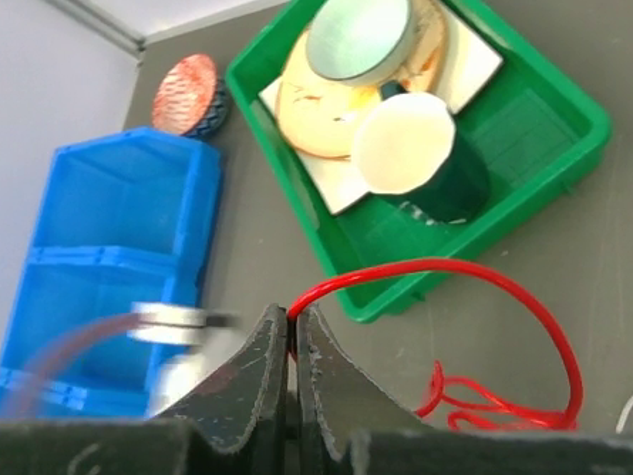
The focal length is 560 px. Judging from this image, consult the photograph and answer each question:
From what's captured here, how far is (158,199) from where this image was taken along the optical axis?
766 millimetres

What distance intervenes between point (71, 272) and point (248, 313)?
0.27 meters

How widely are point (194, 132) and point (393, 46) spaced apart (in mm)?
296

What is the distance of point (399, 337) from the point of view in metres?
0.50

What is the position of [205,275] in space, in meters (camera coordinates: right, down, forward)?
(-0.134, 0.045, 0.671)

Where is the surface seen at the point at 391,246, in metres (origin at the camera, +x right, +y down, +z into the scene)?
(0.071, 0.009, 0.528)

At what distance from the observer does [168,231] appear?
2.407 ft

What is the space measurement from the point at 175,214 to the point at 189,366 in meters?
0.53

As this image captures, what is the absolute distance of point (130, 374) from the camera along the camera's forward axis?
0.69m

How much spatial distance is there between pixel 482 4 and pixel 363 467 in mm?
506

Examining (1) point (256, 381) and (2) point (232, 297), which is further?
(2) point (232, 297)

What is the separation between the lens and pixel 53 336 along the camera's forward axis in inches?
28.45

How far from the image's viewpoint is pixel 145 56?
2.972 feet

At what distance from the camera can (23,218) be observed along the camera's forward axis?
32.83 inches

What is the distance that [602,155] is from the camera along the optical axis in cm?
44.1

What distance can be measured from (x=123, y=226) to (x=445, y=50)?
510 mm

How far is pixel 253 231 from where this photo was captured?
0.65 m

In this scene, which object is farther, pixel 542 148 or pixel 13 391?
pixel 13 391

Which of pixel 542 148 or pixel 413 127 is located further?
pixel 542 148

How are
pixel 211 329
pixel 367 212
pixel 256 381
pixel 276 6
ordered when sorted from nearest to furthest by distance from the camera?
pixel 256 381 < pixel 211 329 < pixel 367 212 < pixel 276 6

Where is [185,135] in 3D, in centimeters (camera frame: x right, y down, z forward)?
(-16.2, -12.6, 68.9)

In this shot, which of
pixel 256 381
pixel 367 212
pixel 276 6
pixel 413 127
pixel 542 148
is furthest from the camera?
pixel 276 6

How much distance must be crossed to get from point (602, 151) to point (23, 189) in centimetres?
77.6
